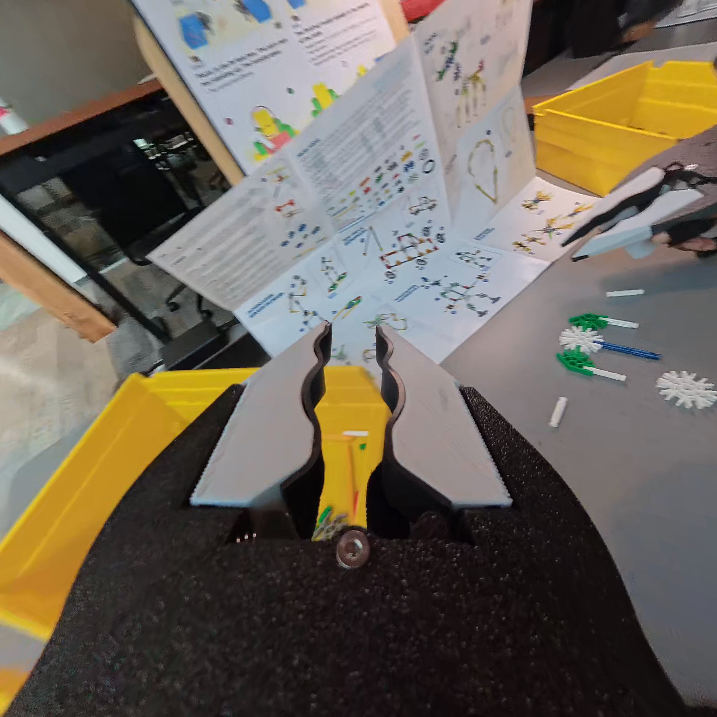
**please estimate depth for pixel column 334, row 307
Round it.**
48 centimeters

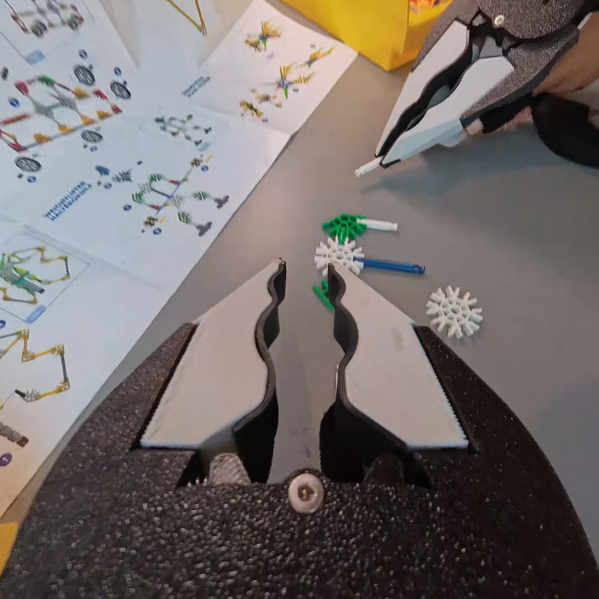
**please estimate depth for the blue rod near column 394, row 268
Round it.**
23 centimeters

